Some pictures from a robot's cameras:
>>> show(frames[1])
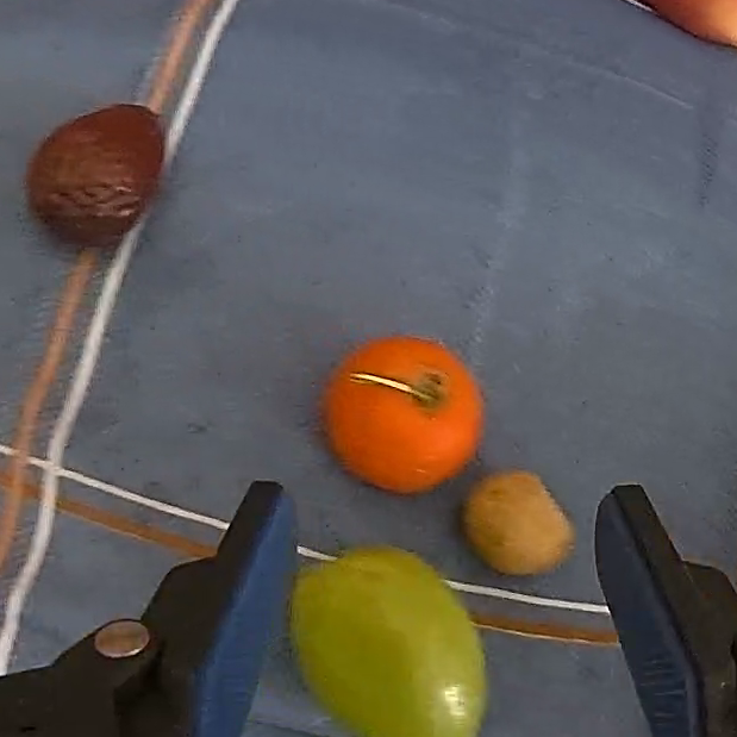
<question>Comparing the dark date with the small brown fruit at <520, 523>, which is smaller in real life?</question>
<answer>small brown fruit</answer>
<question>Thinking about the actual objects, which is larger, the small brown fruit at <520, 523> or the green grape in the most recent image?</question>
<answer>green grape</answer>
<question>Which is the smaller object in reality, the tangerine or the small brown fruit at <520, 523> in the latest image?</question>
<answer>small brown fruit</answer>
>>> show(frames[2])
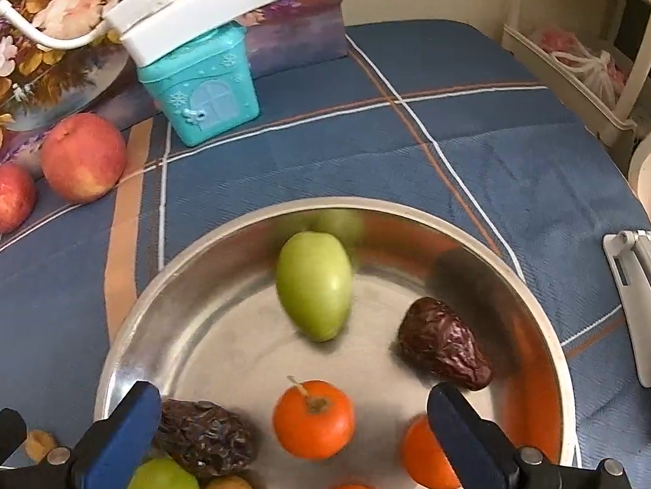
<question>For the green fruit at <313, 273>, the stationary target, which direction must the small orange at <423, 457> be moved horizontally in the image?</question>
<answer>left</answer>
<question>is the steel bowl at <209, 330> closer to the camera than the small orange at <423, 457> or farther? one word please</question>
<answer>farther</answer>
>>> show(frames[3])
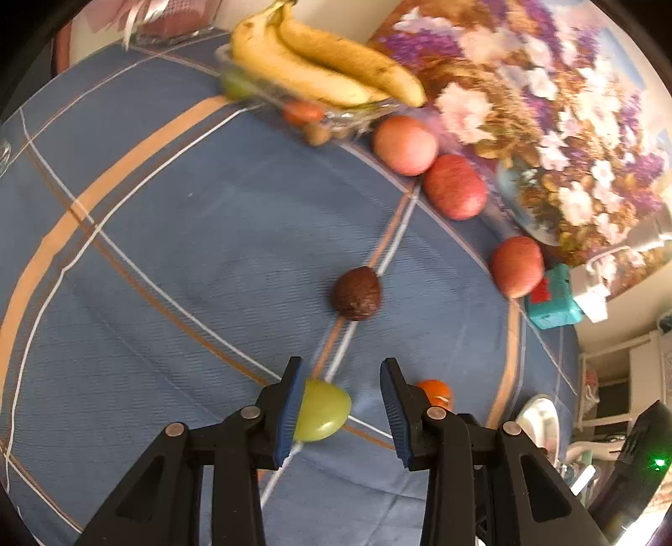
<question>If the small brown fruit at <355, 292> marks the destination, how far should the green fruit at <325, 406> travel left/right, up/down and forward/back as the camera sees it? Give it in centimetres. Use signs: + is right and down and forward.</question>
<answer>(+2, -6, +3)</answer>
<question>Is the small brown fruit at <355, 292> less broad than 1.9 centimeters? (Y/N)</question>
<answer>N</answer>
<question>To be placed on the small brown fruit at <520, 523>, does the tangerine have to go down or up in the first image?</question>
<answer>down</answer>
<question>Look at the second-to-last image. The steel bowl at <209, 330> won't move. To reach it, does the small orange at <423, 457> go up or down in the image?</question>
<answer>up</answer>
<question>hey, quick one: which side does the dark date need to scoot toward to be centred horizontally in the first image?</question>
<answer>right</answer>
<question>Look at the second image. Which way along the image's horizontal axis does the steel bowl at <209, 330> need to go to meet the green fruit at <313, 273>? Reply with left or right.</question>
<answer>right</answer>
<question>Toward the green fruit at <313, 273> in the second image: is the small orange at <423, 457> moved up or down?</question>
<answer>up</answer>
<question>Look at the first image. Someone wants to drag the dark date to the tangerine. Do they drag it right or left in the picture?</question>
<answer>right</answer>
